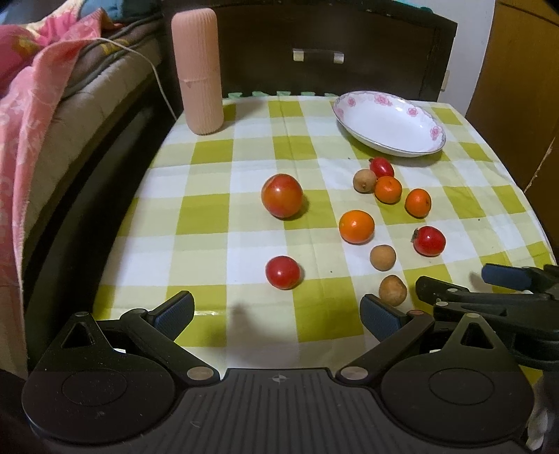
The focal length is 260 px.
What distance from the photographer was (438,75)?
1.269ft

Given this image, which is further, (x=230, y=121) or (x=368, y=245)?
(x=230, y=121)

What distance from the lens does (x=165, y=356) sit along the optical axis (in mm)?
66

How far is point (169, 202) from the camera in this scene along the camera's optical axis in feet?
0.914

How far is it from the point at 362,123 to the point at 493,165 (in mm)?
259

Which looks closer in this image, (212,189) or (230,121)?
(212,189)

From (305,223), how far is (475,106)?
1031 millimetres

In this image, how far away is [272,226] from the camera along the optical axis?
26.3cm

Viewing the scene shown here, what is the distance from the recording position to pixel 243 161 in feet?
1.063

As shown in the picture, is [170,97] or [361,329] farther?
[170,97]

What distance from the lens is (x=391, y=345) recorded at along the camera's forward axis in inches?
2.77

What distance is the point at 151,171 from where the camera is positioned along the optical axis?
31.1 centimetres

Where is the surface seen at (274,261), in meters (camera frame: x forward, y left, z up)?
(0.213, 0.003, -0.021)

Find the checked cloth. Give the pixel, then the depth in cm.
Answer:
[210, 216], 26.8 cm

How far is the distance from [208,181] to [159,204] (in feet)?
0.212

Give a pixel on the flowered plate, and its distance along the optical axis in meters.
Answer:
[387, 125], 0.377 meters

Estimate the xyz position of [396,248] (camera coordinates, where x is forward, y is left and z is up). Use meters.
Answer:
(0.250, -0.121, -0.013)

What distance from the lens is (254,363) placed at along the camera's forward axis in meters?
0.182

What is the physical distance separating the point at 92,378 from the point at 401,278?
24.7 cm
